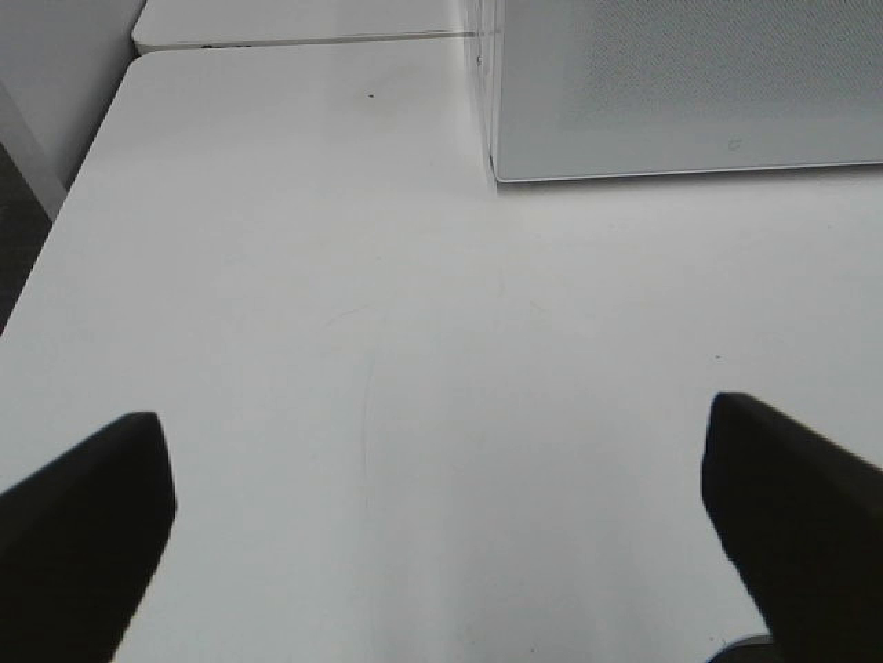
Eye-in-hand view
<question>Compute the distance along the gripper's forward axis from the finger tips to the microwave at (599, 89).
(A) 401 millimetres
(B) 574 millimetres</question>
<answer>A</answer>
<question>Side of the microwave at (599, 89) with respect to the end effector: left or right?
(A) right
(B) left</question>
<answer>A</answer>
